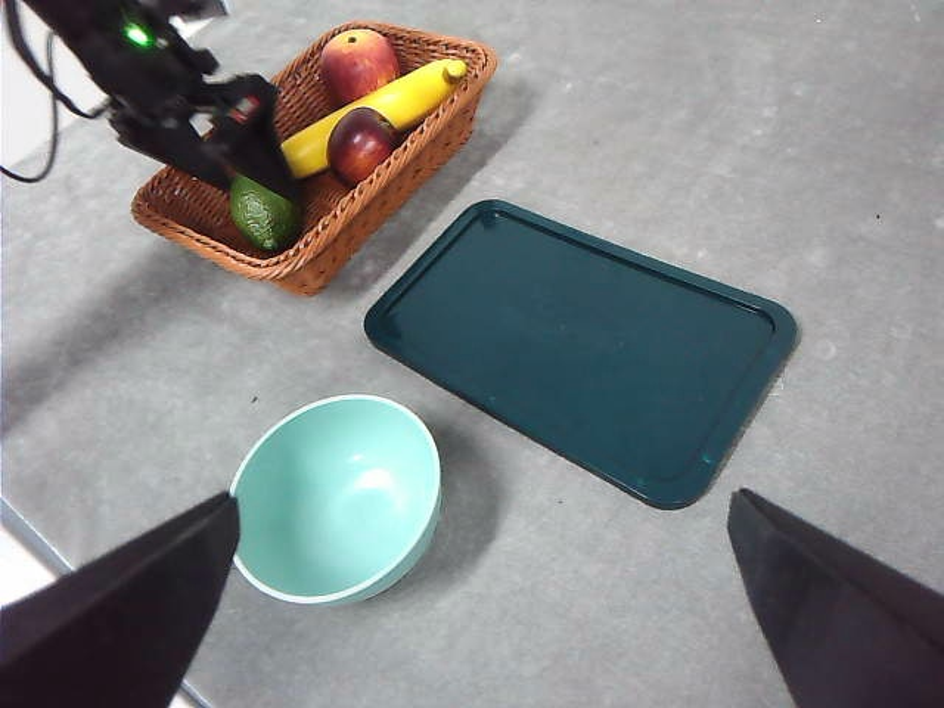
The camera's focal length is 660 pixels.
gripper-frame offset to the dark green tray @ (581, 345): 7 cm right, 9 cm down, 31 cm forward
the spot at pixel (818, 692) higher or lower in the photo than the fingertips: lower
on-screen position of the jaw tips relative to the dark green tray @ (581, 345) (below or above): below
